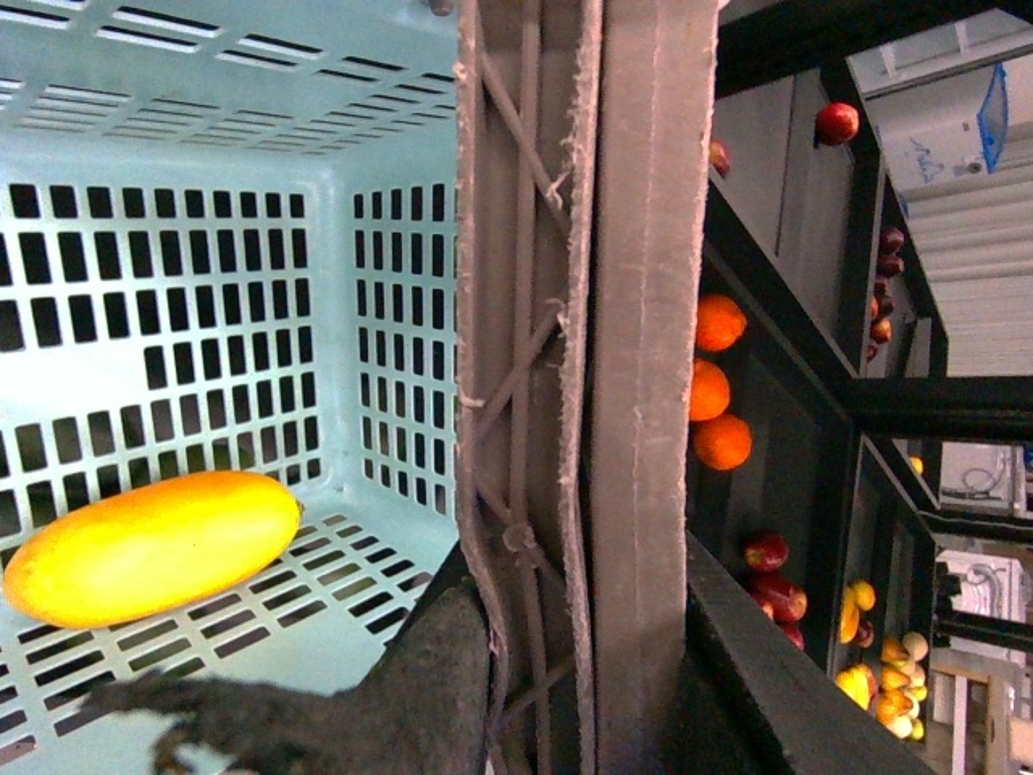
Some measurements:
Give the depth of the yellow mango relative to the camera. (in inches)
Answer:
11.1 in
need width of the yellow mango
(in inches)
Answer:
2.2 in
